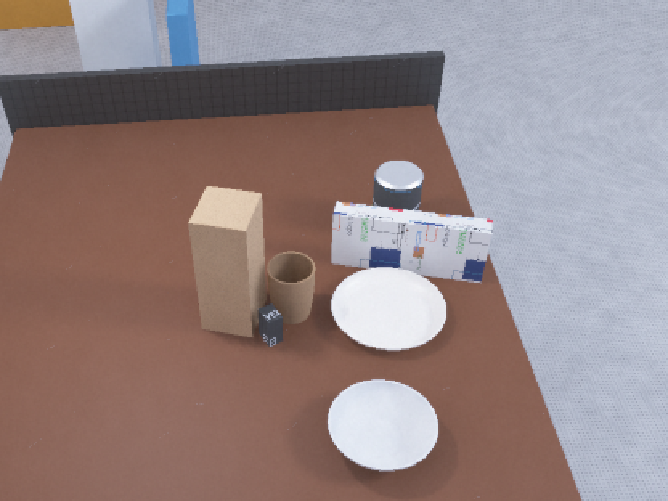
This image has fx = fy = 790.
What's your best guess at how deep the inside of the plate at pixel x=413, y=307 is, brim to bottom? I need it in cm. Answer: About 1.6 centimeters.
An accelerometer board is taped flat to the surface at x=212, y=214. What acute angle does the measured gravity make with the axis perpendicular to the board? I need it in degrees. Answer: About 0 deg.
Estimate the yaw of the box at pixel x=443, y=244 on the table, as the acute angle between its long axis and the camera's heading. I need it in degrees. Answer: About 82 deg.
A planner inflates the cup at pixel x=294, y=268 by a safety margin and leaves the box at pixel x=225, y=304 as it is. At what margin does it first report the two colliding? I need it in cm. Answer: About 0.8 centimeters.
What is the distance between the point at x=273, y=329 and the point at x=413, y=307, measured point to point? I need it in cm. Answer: About 21.6 centimeters.
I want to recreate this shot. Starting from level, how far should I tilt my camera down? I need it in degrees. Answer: About 42 deg.
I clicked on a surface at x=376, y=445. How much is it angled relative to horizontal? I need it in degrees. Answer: About 1 deg.
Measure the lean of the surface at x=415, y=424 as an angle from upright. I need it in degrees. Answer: About 59 deg.
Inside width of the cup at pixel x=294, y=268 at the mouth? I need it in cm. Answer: About 6.1 centimeters.
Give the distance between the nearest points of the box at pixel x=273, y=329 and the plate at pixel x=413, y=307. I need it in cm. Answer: About 7.8 centimeters.
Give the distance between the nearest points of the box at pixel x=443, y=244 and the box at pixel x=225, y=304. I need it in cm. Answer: About 12.6 centimeters.
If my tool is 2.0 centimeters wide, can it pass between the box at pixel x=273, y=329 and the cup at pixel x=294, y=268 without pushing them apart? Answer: No.
